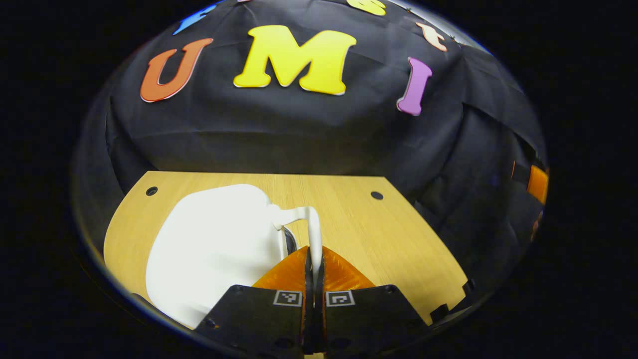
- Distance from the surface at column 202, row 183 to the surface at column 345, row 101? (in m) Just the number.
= 0.548
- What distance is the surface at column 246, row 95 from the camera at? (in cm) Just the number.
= 34.7
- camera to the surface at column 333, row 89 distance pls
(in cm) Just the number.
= 39.1
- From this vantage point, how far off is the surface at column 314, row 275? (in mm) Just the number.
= 91
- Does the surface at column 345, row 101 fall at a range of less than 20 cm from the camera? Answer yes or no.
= No
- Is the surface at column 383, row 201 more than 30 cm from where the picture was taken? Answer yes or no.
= Yes
